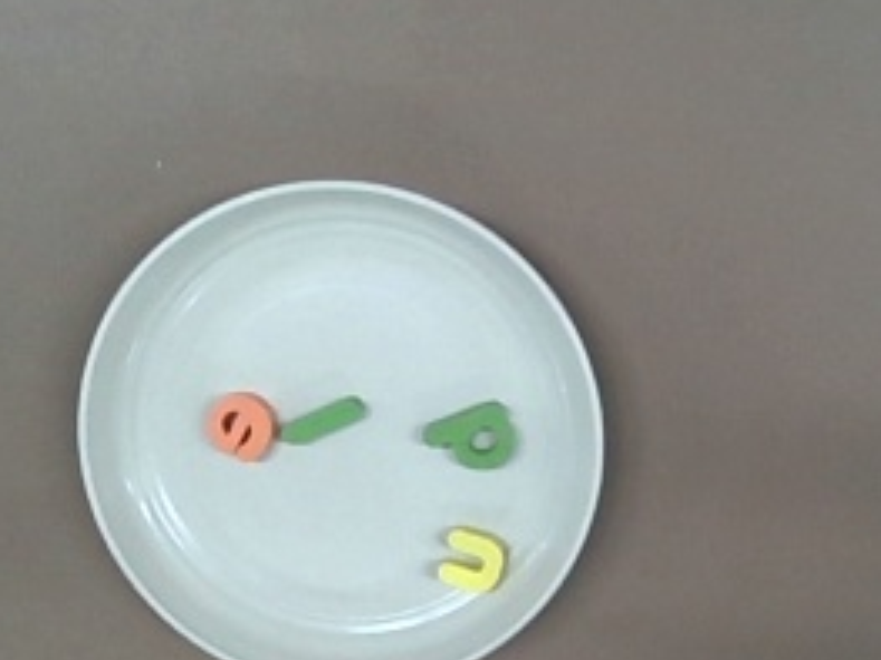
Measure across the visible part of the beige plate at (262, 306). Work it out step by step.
Actual span ≈ 20.0 cm
Opposite edges: (78, 437), (604, 437)
Span in pixels = 604 − 78 = 526 px
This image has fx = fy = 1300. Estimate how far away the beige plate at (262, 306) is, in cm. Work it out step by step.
Depth = focal length × actual span / span in pixels = 1300 × 20.0 / 526 = 49.4 cm
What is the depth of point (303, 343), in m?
0.500
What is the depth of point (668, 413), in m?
0.507
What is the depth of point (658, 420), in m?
0.508
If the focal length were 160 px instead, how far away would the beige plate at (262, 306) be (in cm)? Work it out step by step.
Depth = focal length × actual span / span in pixels = 160 × 20.0 / 526 = 6.1 cm
